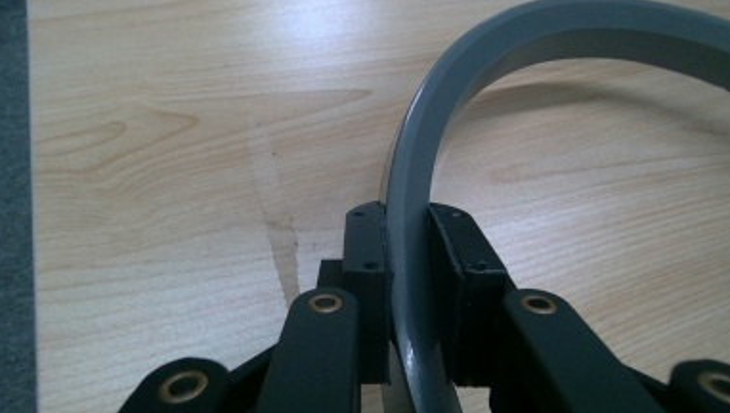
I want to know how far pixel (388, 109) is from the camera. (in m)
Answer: about 0.179 metres
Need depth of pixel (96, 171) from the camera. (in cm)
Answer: about 14.5 centimetres
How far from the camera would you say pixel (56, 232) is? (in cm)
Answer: about 13.3 centimetres
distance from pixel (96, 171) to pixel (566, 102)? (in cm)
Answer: about 20.3 centimetres
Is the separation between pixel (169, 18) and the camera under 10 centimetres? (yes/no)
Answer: no
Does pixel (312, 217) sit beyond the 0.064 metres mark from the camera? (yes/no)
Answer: yes
